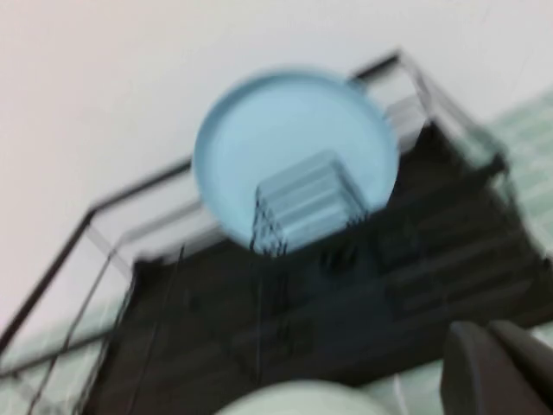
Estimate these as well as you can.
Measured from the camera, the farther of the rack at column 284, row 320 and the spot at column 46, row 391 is the spot at column 46, row 391.
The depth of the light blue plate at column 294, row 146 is 507 millimetres.
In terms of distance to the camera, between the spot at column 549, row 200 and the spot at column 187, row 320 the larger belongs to the spot at column 187, row 320.
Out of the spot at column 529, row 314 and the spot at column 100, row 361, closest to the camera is the spot at column 529, row 314.
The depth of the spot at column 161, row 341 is 556 millimetres.
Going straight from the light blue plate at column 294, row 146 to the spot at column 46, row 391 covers 408 millimetres.
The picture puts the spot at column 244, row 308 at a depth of 524 millimetres.
